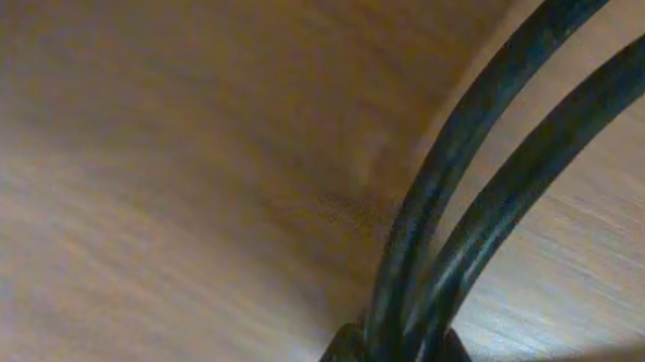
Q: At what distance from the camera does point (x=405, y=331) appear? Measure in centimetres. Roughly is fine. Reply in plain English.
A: The depth is 9 centimetres.
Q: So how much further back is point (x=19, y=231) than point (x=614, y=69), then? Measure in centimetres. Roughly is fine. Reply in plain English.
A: Approximately 2 centimetres.
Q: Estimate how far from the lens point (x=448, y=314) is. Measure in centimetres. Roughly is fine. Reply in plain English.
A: Looks like 9 centimetres.
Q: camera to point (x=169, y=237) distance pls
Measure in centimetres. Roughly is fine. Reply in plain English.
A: Point (x=169, y=237) sits about 10 centimetres away.
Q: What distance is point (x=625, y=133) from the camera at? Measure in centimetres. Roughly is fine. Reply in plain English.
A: 9 centimetres from the camera.
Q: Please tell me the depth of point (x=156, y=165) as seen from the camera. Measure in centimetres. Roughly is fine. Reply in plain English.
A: About 10 centimetres.
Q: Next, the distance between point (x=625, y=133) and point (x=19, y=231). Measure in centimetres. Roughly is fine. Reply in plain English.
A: My estimate is 10 centimetres.
